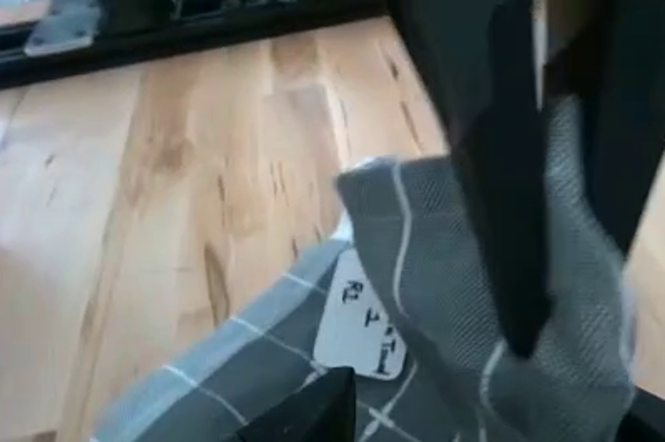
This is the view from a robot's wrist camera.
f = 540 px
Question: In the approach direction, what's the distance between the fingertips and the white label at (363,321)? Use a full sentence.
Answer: Measured along the approach axis, the fingertips are short of the white label at (363,321) by 11.5 centimeters.

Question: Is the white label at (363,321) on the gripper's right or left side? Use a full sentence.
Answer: Measured against the claw, the white label at (363,321) lies left.

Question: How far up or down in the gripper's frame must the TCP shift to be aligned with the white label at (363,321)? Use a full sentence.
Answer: The gripper's vertical error to the white label at (363,321), expressed in its own frame, is 3.1 centimeters down.

